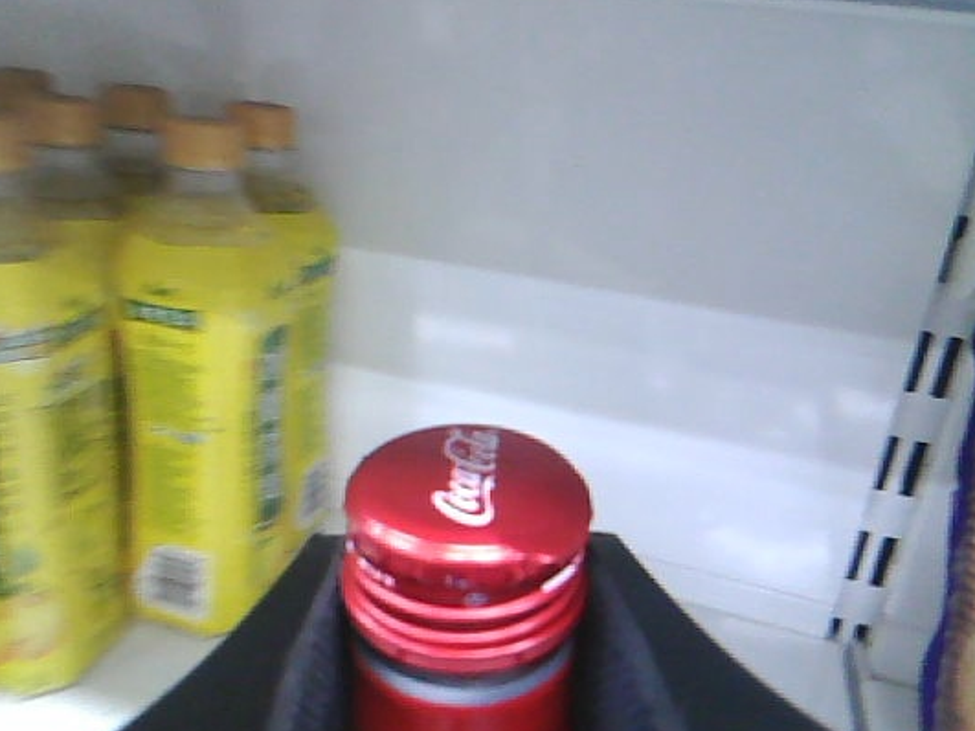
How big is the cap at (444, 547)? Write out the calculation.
True span ≈ 2.4 cm
Opposite edges: (347, 543), (582, 554)
Apparent span = √((582 - 347)² + (554 - 543)²) = 235 px
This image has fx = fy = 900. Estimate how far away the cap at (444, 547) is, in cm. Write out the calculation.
Distance = focal length × true span / apparent span = 900 × 2.4 / 235 = 9.2 cm
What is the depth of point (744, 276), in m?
0.396
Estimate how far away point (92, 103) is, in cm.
36.3
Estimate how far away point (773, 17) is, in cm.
35.6
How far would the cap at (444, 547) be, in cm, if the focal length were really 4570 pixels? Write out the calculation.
Distance = focal length × true span / apparent span = 4570 × 2.4 / 235 = 46.7 cm
